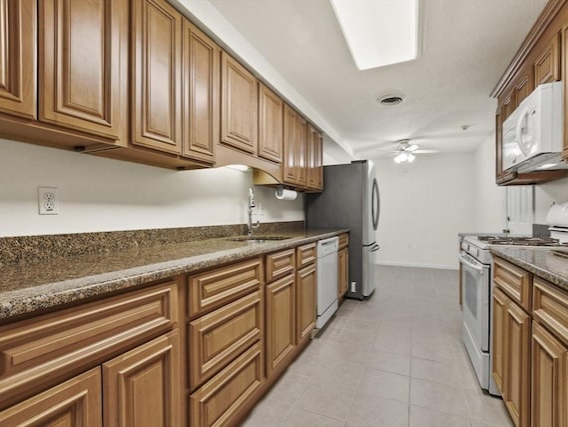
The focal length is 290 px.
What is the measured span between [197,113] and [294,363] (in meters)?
1.84

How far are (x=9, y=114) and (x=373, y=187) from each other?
3493 mm

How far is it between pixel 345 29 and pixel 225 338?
1989 millimetres

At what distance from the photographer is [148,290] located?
0.98m

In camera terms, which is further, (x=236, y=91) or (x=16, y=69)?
(x=236, y=91)

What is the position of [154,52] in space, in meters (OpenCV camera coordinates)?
(-0.61, -0.76, 1.37)

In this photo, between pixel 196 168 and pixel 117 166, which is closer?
pixel 117 166

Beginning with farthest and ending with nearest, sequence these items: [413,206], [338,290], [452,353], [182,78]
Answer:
[413,206] → [338,290] → [452,353] → [182,78]

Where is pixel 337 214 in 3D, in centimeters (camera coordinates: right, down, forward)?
(70, 1, 371)

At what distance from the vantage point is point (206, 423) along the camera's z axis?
1259mm

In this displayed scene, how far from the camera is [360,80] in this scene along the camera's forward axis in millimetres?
2591

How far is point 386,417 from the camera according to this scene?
156 cm

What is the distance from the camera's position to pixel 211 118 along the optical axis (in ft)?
5.68

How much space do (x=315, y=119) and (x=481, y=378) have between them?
2.78m

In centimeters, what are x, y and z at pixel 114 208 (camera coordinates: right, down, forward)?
(-89, -3, 151)

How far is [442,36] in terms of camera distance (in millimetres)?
1951

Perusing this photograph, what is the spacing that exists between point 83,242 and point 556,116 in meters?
2.55

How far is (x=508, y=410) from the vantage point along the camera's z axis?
1471 millimetres

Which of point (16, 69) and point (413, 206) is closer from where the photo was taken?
point (16, 69)

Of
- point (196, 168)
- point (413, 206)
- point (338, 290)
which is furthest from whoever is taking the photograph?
point (413, 206)

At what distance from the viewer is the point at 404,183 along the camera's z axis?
5.94 metres

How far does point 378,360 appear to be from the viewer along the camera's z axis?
2.16 m

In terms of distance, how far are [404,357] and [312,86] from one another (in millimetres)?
2461
